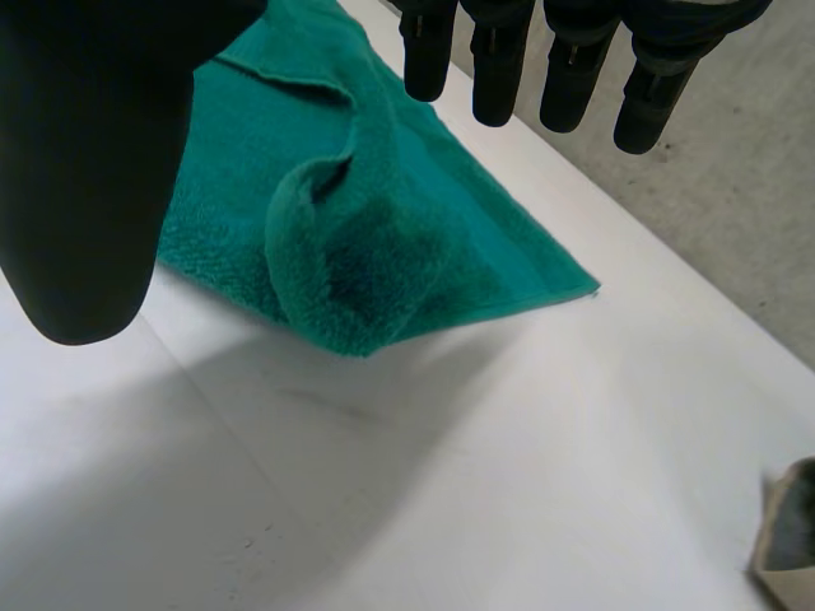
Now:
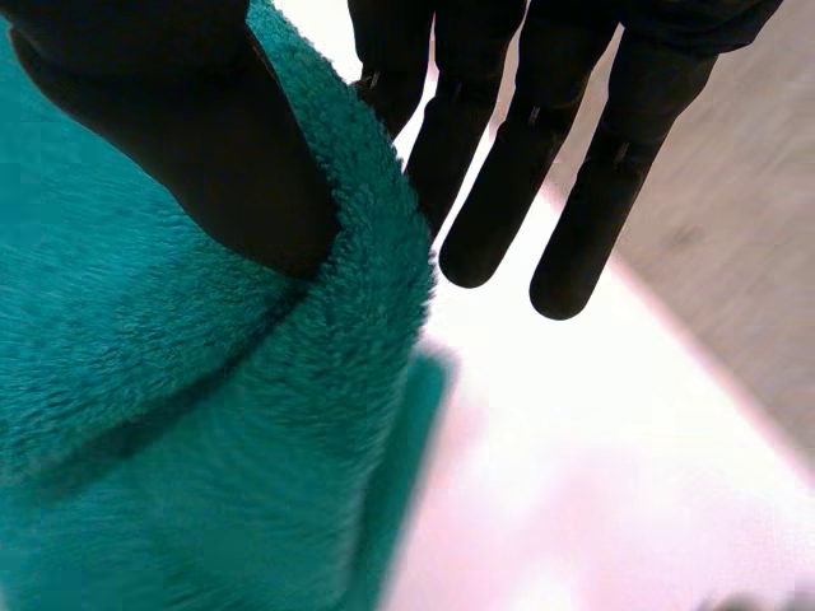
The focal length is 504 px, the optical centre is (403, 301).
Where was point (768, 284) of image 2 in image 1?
[751, 183]
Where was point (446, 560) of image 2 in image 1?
[534, 444]
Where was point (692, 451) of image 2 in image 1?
[710, 344]
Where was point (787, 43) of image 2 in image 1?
out of view
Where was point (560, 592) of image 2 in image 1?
[646, 469]
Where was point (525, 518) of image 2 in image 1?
[594, 402]
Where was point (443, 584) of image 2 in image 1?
[539, 467]
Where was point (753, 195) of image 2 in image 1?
[731, 95]
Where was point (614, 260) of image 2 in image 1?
[595, 181]
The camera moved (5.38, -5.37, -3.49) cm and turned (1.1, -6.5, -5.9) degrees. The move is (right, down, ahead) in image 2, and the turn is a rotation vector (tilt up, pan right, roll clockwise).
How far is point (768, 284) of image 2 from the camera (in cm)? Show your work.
In image 1: (751, 183)
Lens distortion: small
With the camera's turn undone = (751, 183) rotated by (-1.1, 6.5, 5.9) degrees = (853, 225)
Parallax in x = 853 - 768 = 85 px
Pixels from centre = 853 - 403 = 450 px
Depth = (focal length × move right - pixels from centre × move ahead) / parallax = (504 × 5.38 - 450 × (-3.49)) / 85 = (2711.52 - (-1570.5)) / 85 = 4282.02 / 85 = 50.4 cm
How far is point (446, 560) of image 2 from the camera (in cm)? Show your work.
In image 1: (534, 444)
Lens distortion: small
With the camera's turn undone = (534, 444) rotated by (-1.1, 6.5, 5.9) degrees = (581, 476)
Parallax in x = 581 - 446 = 135 px
Pixels from centre = 581 - 403 = 178 px
Depth = (focal length × move right - pixels from centre × move ahead) / parallax = (504 × 5.38 - 178 × (-3.49)) / 135 = (2711.52 - (-621.22)) / 135 = 3332.74 / 135 = 24.7 cm
